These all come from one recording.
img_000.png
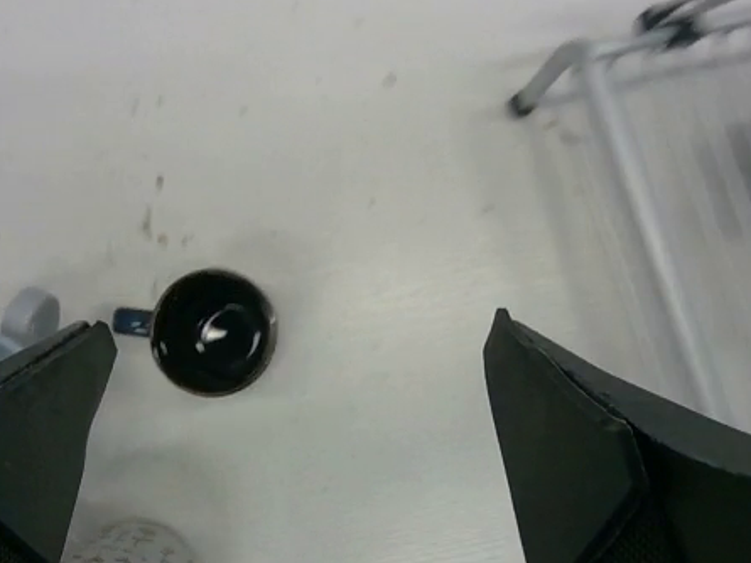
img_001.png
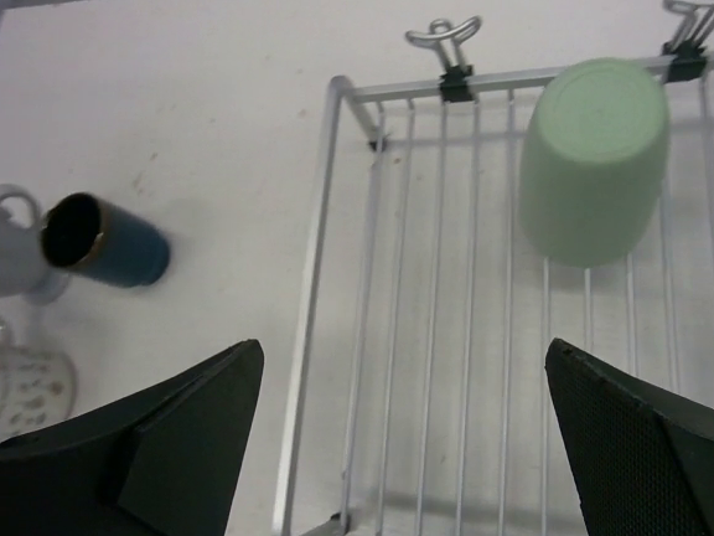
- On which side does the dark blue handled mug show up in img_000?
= left
